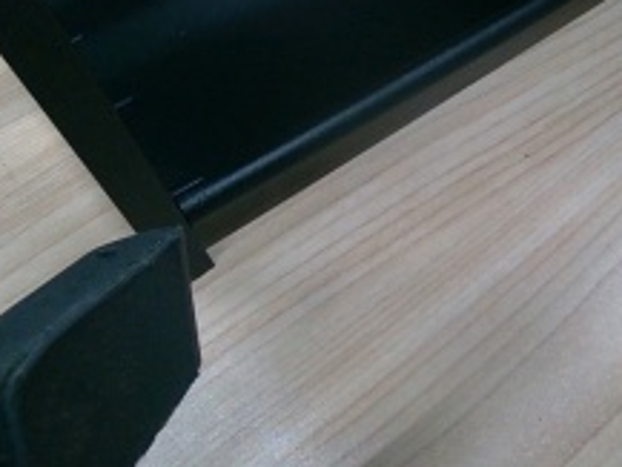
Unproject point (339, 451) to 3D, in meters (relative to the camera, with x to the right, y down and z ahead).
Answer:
(0.007, 0.050, 0.145)

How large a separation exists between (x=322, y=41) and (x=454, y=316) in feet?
0.421

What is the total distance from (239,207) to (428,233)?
0.188ft

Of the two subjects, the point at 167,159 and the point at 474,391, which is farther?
the point at 167,159

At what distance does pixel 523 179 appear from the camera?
185 mm

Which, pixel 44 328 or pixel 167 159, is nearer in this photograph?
pixel 44 328

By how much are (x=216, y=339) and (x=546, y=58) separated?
0.502 ft

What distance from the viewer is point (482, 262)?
16.8 cm

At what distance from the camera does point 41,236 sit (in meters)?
0.217

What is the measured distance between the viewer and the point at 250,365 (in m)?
0.166

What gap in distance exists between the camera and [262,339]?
17.0 cm

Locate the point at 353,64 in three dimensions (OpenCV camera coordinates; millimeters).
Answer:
(16, -61, 225)

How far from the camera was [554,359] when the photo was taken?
5.70 inches

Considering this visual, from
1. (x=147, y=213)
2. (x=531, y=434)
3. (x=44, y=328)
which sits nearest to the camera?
(x=44, y=328)

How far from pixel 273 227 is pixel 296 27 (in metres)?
0.096

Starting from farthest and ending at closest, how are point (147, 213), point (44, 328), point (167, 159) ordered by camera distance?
point (167, 159) → point (147, 213) → point (44, 328)

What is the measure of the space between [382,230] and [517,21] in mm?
103

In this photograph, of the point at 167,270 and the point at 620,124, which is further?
the point at 620,124

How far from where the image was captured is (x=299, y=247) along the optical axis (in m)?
0.188

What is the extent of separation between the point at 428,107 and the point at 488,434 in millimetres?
118

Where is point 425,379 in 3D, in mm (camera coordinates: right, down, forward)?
(28, 36, 151)

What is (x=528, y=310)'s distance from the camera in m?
0.155

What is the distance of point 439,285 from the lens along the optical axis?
0.548 ft
